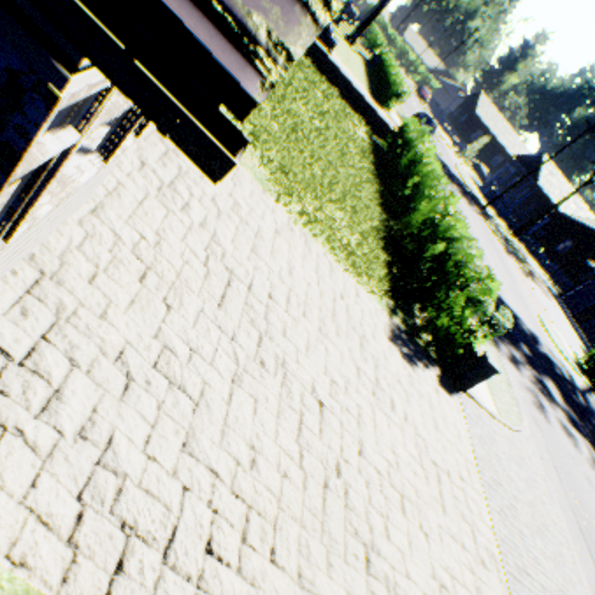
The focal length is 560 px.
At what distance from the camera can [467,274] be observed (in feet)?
51.3

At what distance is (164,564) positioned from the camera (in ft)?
14.2

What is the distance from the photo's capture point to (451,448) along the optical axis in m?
11.4

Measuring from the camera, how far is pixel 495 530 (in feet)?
34.3

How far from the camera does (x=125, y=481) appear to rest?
457cm

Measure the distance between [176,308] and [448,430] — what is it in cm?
717

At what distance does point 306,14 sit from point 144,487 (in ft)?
13.1

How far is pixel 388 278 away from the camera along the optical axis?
1563 cm

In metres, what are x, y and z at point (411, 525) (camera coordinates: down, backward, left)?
(3.30, -8.14, -1.59)

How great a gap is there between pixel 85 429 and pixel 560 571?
35.1 feet

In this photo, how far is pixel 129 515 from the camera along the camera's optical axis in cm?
437

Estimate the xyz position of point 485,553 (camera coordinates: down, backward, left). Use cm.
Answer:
(426, -950, -302)

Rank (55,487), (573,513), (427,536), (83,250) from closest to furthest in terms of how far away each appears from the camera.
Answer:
(55,487)
(83,250)
(427,536)
(573,513)

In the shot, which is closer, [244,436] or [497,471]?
[244,436]

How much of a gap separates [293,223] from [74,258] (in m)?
7.05

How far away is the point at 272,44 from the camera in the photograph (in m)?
1.89

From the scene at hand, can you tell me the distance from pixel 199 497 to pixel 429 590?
156 inches

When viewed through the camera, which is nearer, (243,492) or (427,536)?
(243,492)

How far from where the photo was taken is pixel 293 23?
194 cm

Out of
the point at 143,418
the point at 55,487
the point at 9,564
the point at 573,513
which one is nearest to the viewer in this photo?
the point at 9,564

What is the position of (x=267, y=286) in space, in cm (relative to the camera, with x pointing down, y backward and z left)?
(-13, -946, 55)

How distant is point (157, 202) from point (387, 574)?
5.94 meters

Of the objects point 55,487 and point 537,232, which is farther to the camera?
point 537,232
